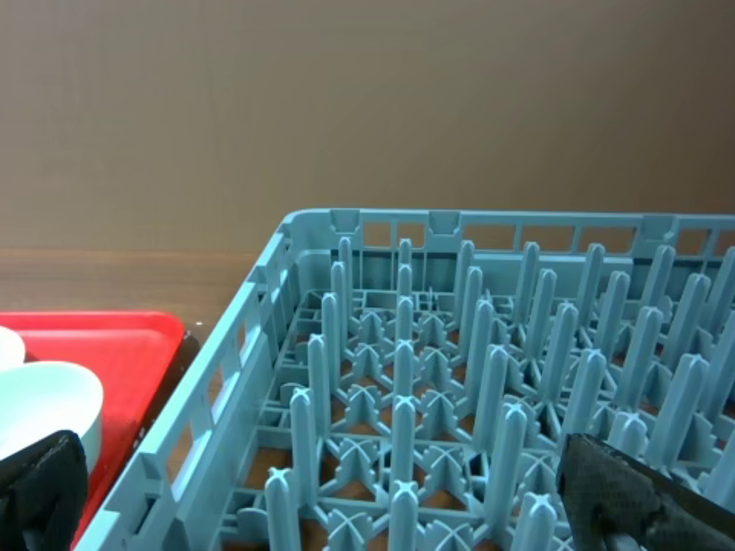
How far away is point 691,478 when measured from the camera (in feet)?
1.009

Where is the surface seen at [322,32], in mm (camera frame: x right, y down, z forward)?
(-49, -262, 531)

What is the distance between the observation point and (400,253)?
433 mm

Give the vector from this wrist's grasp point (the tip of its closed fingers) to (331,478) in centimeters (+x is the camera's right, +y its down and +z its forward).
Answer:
(-1.4, 9.2, 21.3)

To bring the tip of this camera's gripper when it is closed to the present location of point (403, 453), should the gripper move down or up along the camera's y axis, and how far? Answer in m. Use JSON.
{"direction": "down", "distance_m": 0.056}

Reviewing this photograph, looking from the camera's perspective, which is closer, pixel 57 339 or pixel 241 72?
pixel 57 339

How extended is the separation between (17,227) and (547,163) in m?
0.684

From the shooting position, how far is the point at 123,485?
186 millimetres

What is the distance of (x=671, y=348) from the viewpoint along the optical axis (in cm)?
40.5

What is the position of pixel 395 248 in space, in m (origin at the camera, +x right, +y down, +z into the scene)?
(0.026, -0.026, 0.480)

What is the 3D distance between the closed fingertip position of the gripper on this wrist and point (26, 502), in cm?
4.9

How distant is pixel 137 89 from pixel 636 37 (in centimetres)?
54.5

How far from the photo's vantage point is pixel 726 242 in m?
0.474

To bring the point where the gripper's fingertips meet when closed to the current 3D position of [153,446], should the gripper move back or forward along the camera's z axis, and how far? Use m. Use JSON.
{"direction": "forward", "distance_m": 0.109}

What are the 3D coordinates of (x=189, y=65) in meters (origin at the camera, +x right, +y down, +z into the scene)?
(-0.203, -0.240, 0.547)

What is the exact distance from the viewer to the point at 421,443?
325 mm

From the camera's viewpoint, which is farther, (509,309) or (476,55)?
(476,55)

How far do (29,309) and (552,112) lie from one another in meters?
0.603

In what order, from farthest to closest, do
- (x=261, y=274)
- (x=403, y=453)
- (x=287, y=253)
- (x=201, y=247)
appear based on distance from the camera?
(x=201, y=247) → (x=287, y=253) → (x=261, y=274) → (x=403, y=453)

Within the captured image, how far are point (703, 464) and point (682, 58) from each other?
417 mm

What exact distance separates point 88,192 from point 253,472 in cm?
47.5

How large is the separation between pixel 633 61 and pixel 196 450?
0.559 meters

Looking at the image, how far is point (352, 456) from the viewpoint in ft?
0.975

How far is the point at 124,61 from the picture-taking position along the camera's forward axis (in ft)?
1.792

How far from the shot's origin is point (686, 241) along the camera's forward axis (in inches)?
18.82

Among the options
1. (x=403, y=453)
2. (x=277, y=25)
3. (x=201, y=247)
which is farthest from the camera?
(x=201, y=247)
